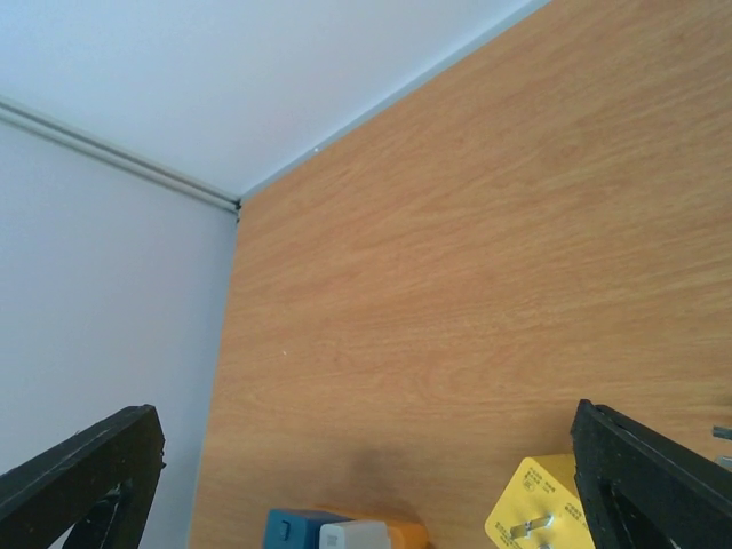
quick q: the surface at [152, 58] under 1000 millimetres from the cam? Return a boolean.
True

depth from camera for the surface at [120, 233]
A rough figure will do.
Close to 757 millimetres.

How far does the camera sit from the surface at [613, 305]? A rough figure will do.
I'd say 321 millimetres.

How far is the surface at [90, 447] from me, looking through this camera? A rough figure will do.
About 72 millimetres.

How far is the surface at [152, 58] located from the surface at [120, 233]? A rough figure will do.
They're about 312 millimetres apart.

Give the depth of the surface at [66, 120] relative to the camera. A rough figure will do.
It's roughly 701 millimetres from the lens.

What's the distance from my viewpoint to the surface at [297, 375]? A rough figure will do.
The surface at [297, 375] sits about 573 millimetres away.

